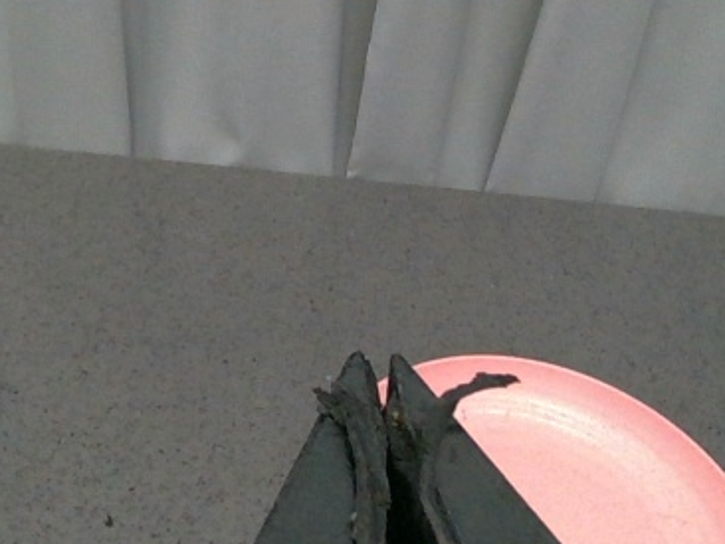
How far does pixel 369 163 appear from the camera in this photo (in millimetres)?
711

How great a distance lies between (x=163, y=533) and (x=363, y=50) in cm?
42.8

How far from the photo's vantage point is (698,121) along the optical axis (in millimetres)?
689

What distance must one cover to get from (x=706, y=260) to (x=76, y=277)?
504mm

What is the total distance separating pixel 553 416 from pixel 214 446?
202 millimetres

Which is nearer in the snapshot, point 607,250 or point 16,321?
point 16,321

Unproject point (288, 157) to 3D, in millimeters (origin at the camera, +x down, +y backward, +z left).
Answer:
(-105, -714, 68)

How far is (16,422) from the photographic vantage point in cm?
44.7

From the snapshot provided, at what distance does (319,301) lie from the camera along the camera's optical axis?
1.867 ft

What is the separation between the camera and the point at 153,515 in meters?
0.41

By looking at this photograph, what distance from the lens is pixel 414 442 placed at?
83 millimetres

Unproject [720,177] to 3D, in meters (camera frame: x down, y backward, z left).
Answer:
(-0.084, -0.719, -0.313)

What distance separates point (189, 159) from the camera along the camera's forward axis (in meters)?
0.72

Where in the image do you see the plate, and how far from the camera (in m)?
(650, 513), 0.446 m

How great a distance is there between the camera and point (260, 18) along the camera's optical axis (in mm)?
637

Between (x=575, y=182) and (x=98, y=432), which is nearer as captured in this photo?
(x=98, y=432)

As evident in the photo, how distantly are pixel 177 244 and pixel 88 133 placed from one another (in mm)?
177
